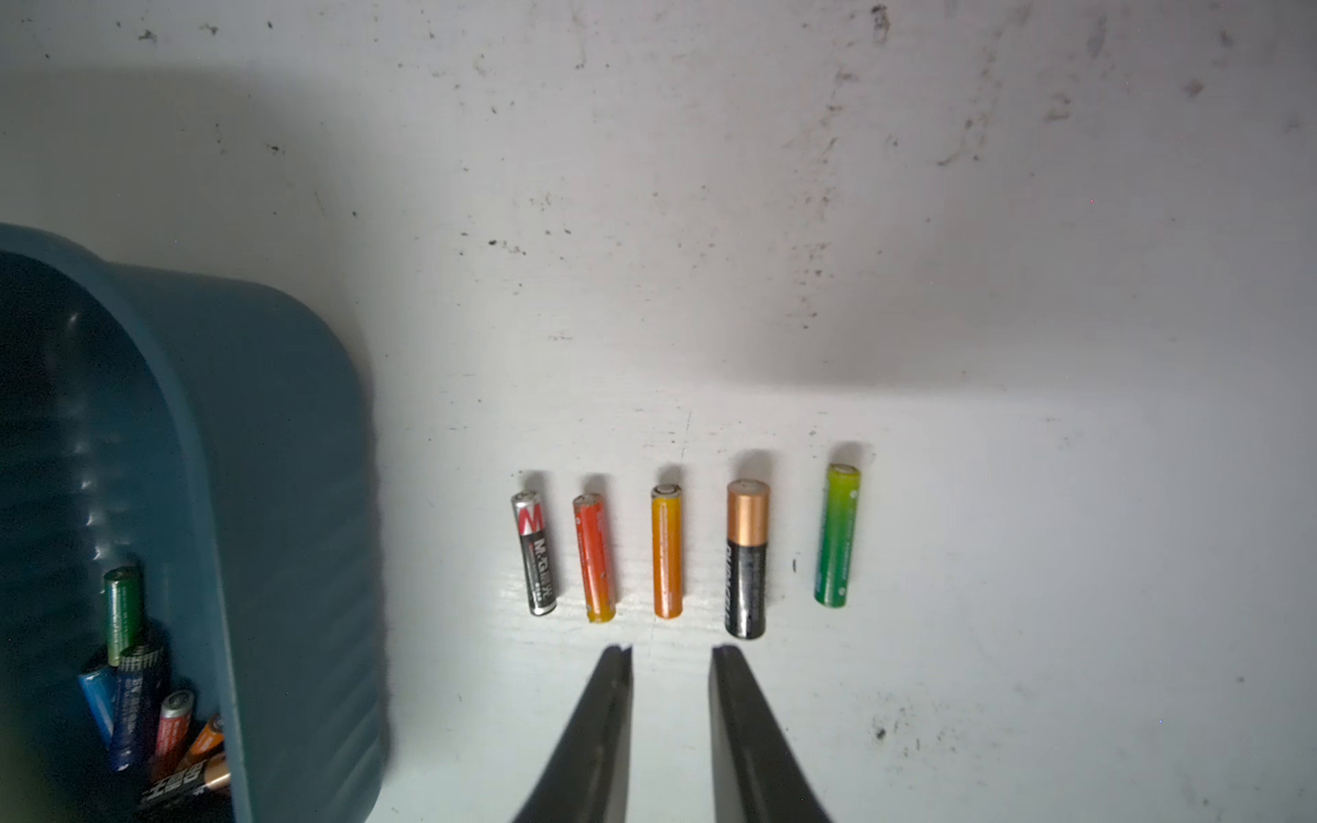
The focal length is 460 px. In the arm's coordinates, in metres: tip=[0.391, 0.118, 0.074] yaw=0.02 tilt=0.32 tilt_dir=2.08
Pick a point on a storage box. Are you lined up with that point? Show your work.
Storage box: at (271, 463)
Spot straight below the gripper: (690, 528)
Gap right in the picture ≈ -0.113 m
Gap up in the picture ≈ 0.029 m
Picture right, in the arm's axes = (cos(yaw), sin(yaw)) = (cos(0.02), sin(0.02)) = (1.000, 0.020)
Picture up, in the arm's axes = (-sin(yaw), cos(yaw)) = (-0.020, 1.000)
Move = gap right × picture right + gap up × picture up = -0.113 × (1.000, 0.020) + 0.029 × (-0.020, 1.000) = (-0.114, 0.027) m
Target = tip + move = (0.391, 0.118) + (-0.114, 0.027) = (0.277, 0.145) m
Length of the move = √((-0.114)² + 0.027²) = 0.117 m
Lined up (within 0.02 m)? 0.117 ≥ 0.02, so no
